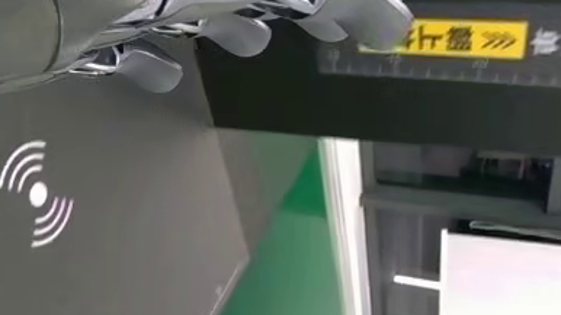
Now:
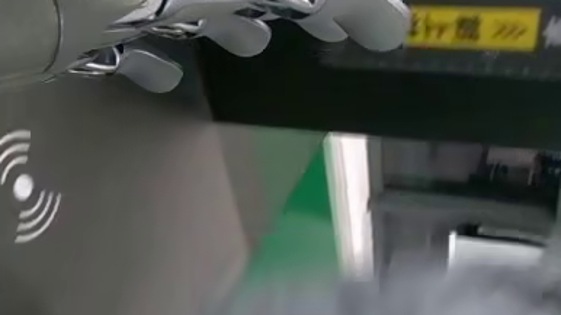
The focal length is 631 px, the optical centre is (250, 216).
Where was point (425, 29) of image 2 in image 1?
[419, 39]
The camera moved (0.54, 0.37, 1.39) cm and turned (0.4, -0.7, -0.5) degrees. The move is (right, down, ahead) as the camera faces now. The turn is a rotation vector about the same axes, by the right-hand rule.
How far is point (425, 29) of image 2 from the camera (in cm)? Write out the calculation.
In image 1: (419, 39)
Lens distortion: small
Without the rotation = (419, 39) rotated by (-0.4, 0.7, 0.5) degrees = (428, 45)
Disparity in y = 45 - 29 = 16 px
Pixels from centre = 45 - 216 = -171 px
Depth = (focal length * move down - pixels from centre * move ahead) / disparity = (631 * 0.37 - (-171) * 1.39) / 16 = (233.47 - (-237.69)) / 16 = 471.16 / 16 = 29.4 cm
